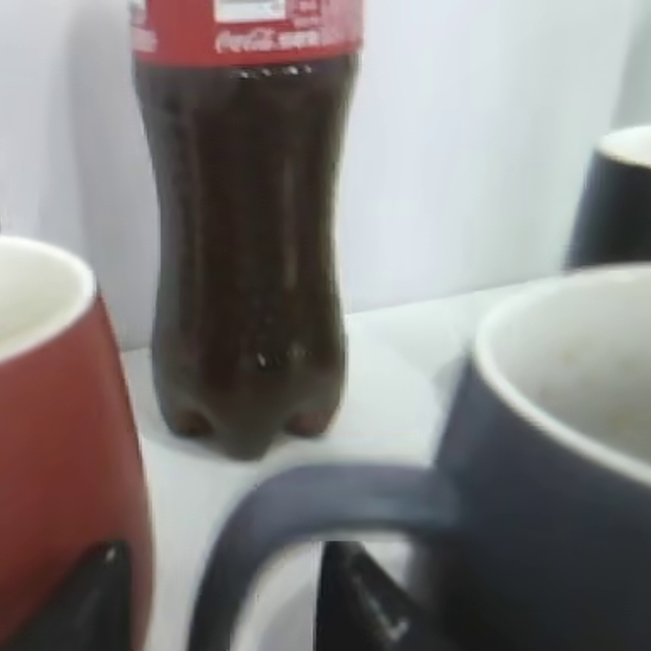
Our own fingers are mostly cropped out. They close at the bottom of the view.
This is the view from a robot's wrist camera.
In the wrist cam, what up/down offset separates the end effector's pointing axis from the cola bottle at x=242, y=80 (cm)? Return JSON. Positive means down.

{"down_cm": -7.1}

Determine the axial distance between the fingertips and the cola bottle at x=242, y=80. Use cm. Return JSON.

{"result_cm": 10.6}

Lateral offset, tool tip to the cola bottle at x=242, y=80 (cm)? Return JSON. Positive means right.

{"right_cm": 0.6}

